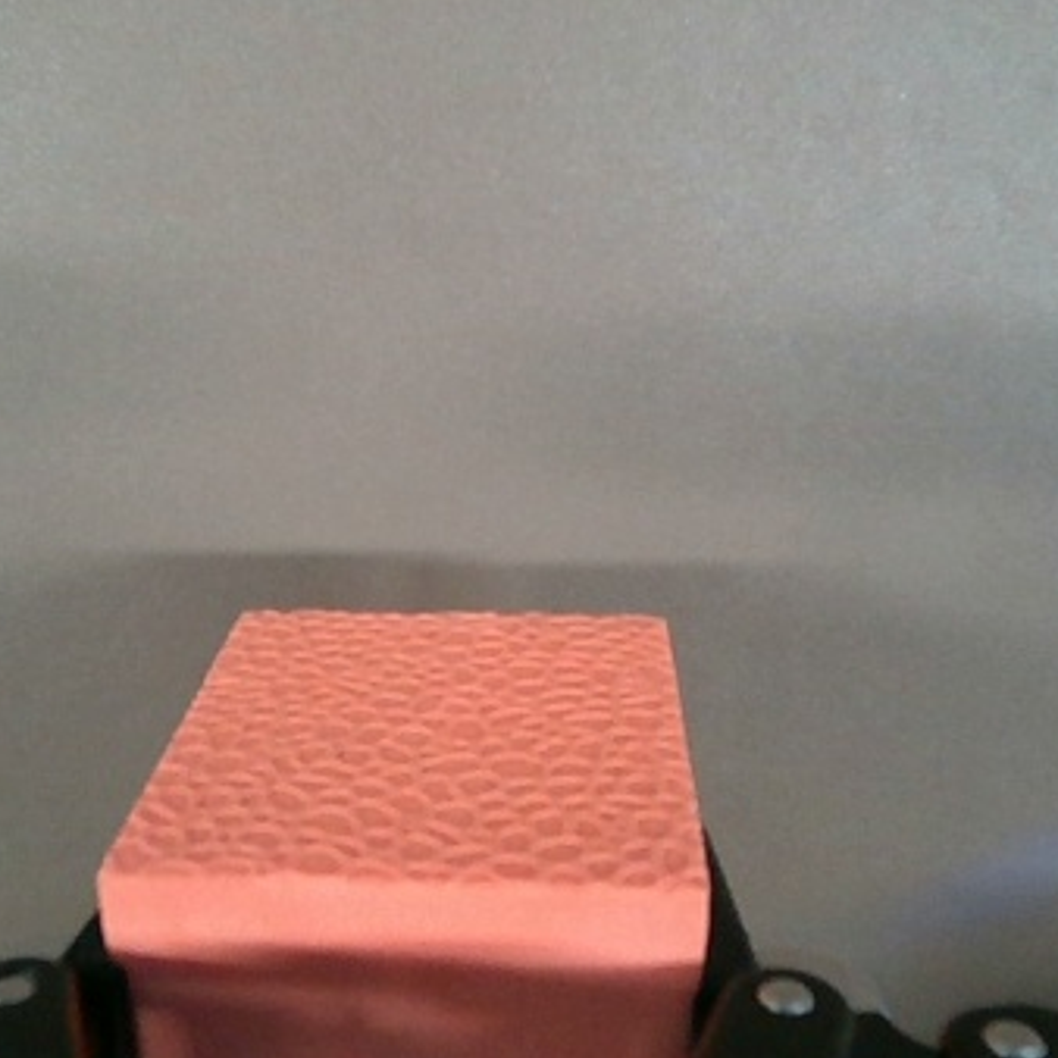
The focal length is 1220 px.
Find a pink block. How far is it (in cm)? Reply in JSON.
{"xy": [408, 881], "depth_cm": 11.3}
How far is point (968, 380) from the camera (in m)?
0.227
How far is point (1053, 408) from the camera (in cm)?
22.9
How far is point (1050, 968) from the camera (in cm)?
25.1
